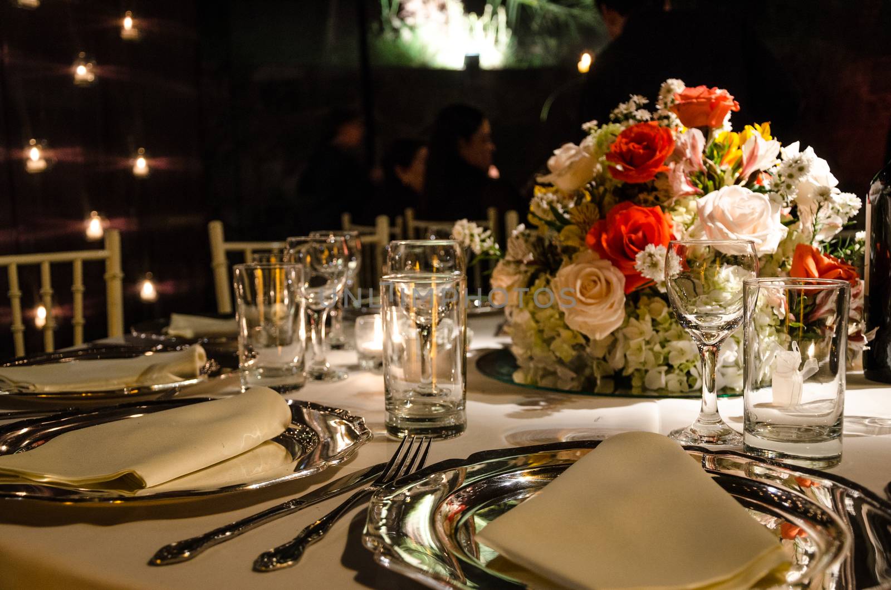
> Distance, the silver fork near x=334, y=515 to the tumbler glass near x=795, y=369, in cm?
34.8 centimeters
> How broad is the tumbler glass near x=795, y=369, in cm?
7.3 centimeters
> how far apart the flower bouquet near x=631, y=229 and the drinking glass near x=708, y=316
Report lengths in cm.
17.3 centimeters
